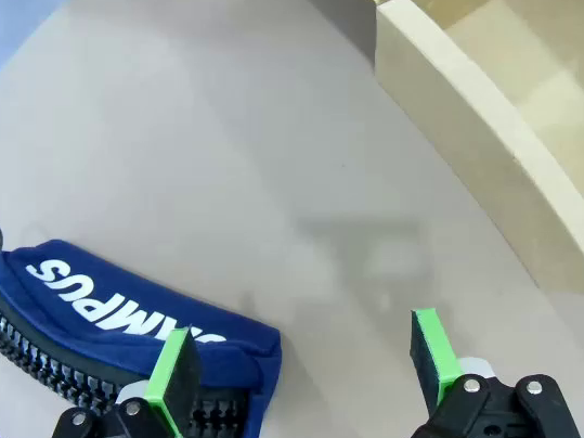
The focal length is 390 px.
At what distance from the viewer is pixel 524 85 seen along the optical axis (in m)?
0.236

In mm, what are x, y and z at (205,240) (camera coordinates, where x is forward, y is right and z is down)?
(261, -59, 14)

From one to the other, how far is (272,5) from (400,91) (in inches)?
4.99

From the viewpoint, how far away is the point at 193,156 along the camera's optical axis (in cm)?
26.9

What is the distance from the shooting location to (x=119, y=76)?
28.9 centimetres

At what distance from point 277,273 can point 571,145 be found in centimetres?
22.7

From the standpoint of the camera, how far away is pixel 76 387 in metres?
0.156

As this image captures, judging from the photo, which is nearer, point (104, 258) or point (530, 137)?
point (530, 137)

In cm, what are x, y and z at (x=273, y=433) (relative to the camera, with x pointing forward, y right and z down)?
(24.0, -1.3, 14.6)

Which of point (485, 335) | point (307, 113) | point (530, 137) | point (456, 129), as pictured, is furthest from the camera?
point (307, 113)

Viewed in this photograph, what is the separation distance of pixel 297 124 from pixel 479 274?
0.156 meters

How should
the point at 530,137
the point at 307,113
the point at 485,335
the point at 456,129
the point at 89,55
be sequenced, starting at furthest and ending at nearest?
the point at 89,55
the point at 307,113
the point at 485,335
the point at 456,129
the point at 530,137

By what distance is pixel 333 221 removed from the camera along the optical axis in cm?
24.9

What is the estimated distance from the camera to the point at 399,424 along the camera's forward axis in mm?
228

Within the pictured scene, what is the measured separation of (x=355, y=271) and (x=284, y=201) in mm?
65

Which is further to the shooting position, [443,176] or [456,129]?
[443,176]

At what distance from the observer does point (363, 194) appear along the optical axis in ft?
0.812

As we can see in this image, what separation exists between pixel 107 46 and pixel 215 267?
0.218 metres

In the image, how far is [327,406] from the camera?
0.237m

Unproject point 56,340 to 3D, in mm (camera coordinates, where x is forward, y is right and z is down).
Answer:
(162, -115, 60)

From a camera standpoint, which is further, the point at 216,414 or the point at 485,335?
the point at 485,335

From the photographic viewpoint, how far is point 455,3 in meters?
0.221

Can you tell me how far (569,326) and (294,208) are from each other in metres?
0.209
